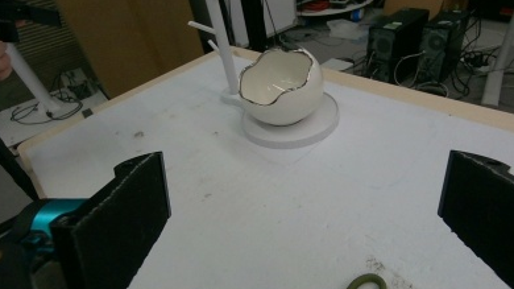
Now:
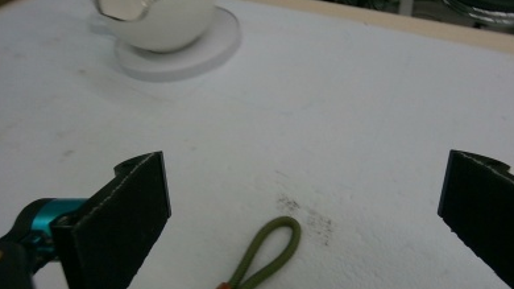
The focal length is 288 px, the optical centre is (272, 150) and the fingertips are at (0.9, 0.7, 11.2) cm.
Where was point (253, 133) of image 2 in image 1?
[348, 201]
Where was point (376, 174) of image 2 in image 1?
[454, 253]
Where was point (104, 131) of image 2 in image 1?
[232, 182]
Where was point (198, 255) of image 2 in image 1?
out of view
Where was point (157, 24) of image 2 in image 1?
[280, 107]
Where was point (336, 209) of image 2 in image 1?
[417, 276]
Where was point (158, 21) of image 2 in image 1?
[281, 105]
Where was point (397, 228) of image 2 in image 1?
out of view
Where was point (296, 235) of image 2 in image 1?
out of view
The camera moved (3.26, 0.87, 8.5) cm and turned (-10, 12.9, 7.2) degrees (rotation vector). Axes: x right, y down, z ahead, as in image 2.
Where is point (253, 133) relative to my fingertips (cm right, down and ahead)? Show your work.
Match in image 1: (348, 201)
Lens distortion: small
Without the rotation = (348, 201) rotated by (10, -12.9, -7.2) degrees = (283, 144)
Parallax in x = 283 − 253 = 30 px
Pixels from centre = 283 − 272 = 11 px
Depth = (focal length × move right − pixels from centre × move ahead) ÷ parallax = (288 × 3.26 − 11 × 8.5) ÷ 30 = (938.88 − 93.5) ÷ 30 = 845.38 ÷ 30 = 28.2 cm
Right of the camera = (x − centre x) × depth ÷ focal length = (253 − 272) × 28.2 ÷ 288 = -1.9 cm
Down from the camera = (y − centre y) × depth ÷ focal length = (133 − 150) × 28.2 ÷ 288 = -1.7 cm
From the fingertips = (right, down, depth) − fingertips = (-1.9, -1.7, 28.2) − (0.9, 0.7, 11.2) = (-2.8, -2.4, 17.0) cm
Is that point where the fingertips would close? no
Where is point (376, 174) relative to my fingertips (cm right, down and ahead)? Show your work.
Match in image 1: (454, 253)
Lens distortion: small
Without the rotation = (454, 253) rotated by (10, -12.9, -7.2) degrees = (375, 175)
Parallax in x = 375 − 376 = -1 px, too small to triangulate
Estimated depth ≈ 23.7 cm
Right of the camera = (x − centre x) × depth ÷ focal length = (376 − 272) × 23.7 ÷ 288 = 8.6 cm
Down from the camera = (y − centre y) × depth ÷ focal length = (174 − 150) × 23.7 ÷ 288 = 2.0 cm
From the fingertips = (right, down, depth) − fingertips = (8.6, 2.0, 23.7) − (0.9, 0.7, 11.2) = (7.7, 1.3, 12.5) cm
Is that point where the fingertips would close? no
